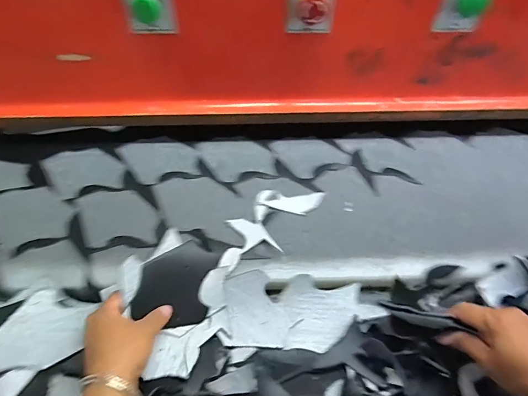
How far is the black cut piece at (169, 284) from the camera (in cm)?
47.0
